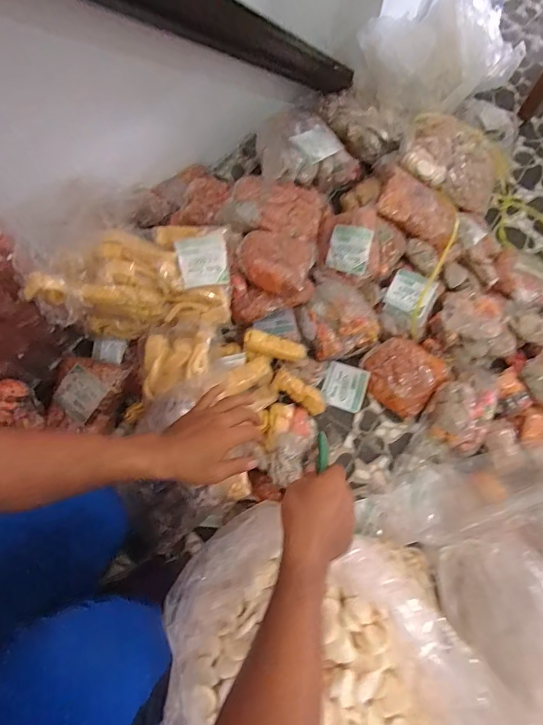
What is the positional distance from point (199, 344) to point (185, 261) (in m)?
0.157

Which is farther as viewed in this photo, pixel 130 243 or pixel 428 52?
pixel 428 52

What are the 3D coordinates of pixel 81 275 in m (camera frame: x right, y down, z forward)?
(-0.329, -0.151, 0.709)

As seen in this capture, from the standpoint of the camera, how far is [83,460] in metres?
0.430

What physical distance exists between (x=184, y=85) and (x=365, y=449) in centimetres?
83.5

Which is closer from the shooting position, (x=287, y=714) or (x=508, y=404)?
(x=287, y=714)

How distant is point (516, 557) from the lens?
643 mm

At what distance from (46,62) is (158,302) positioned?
410mm

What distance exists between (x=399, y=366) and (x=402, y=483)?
243mm

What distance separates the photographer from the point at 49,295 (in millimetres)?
685

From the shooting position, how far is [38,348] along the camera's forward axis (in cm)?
82.8

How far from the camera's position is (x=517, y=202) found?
1.122 meters

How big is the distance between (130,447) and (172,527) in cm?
29.6

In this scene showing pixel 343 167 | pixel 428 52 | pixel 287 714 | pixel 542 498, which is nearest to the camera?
pixel 287 714

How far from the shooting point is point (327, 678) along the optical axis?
477 millimetres

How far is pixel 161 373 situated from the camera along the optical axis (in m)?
0.753

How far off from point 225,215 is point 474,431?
2.288ft

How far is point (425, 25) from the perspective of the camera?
1025 mm

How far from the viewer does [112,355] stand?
2.786 feet

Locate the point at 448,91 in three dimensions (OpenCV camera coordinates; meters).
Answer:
(0.484, -0.739, 1.117)

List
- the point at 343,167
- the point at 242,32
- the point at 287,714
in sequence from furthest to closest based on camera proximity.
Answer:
the point at 343,167
the point at 242,32
the point at 287,714

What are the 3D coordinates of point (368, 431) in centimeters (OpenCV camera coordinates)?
(21.3, 15.0, 89.4)

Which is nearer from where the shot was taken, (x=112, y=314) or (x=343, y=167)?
(x=112, y=314)
